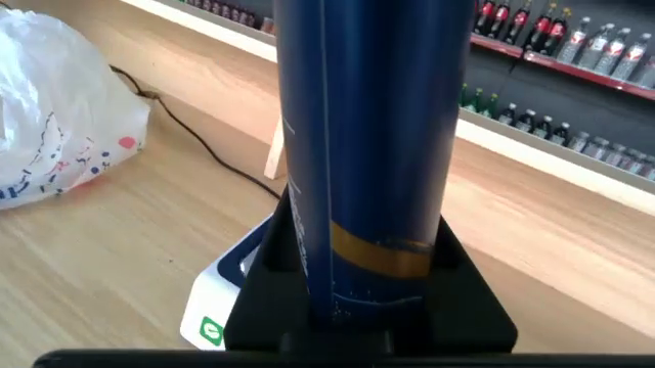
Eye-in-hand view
1. Tell me how far into the scene the white plastic shopping bag at [57, 107] sits, measured from the camera.
A. 21.4 in
B. 12.5 in
B. 12.5 in
2. Tell me how far into the scene the lotion tube at [363, 143] sits, measured from the camera.
A. 3.4 in
B. 5.8 in
C. 2.0 in
C. 2.0 in
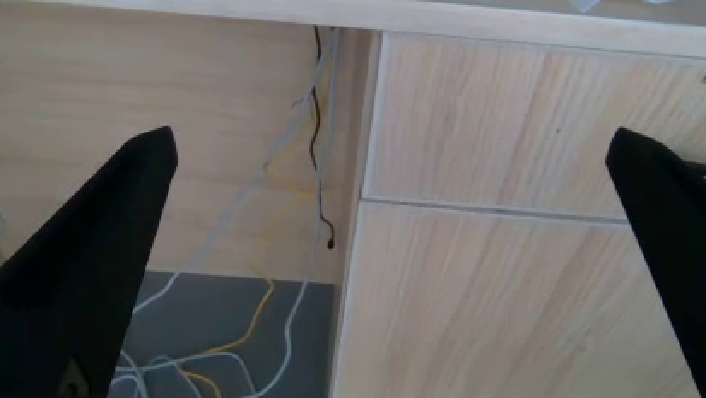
3. Tell me how far into the scene pixel [700, 14] sits, measured from the camera.
A. 5.2 in
B. 23.9 in
C. 2.4 in
D. 11.2 in
D. 11.2 in
4. Tell me how far into the scene pixel [334, 381] sits, measured from the camera.
A. 14.9 in
B. 9.6 in
C. 23.3 in
D. 6.1 in
C. 23.3 in
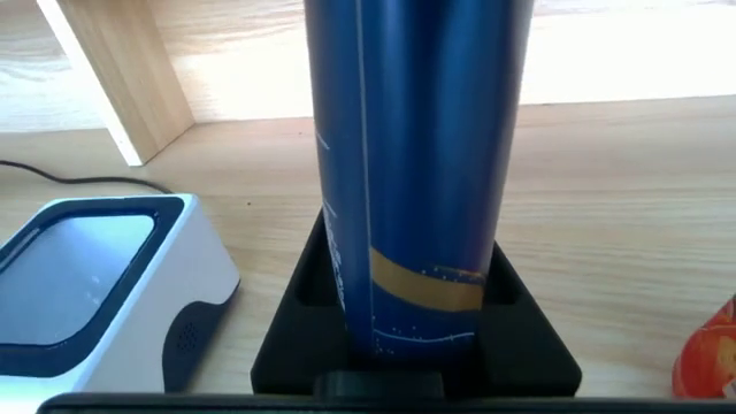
5. Tell me how far into the scene the scanner at [99, 286] sits, measured from the camera.
A. 3.6 in
B. 6.4 in
C. 11.4 in
D. 2.1 in
B. 6.4 in
6. Tell me how far into the scene the blue tube at [416, 161] sits, measured from the camera.
A. 1.0 in
B. 2.0 in
B. 2.0 in
